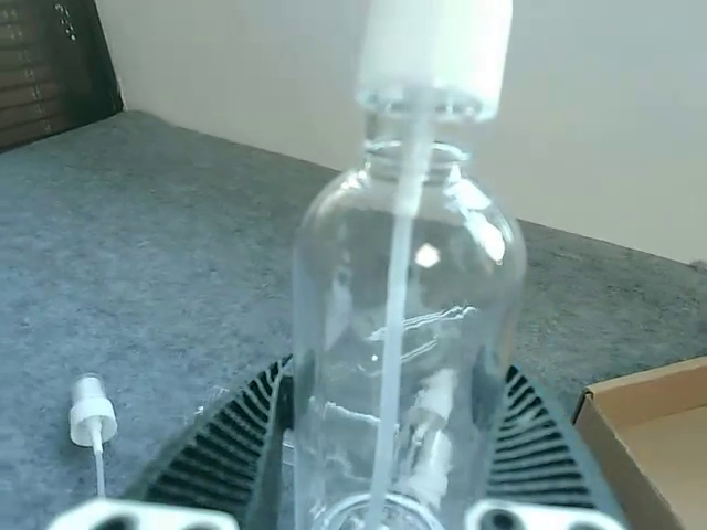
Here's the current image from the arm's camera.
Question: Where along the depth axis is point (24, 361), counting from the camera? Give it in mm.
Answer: about 339 mm

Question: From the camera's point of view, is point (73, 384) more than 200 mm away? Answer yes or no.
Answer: yes

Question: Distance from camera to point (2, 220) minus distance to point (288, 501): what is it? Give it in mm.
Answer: about 239 mm

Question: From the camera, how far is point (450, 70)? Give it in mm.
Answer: about 81 mm

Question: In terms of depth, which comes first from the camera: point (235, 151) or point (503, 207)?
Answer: point (503, 207)

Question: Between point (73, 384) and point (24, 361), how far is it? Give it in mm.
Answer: about 48 mm

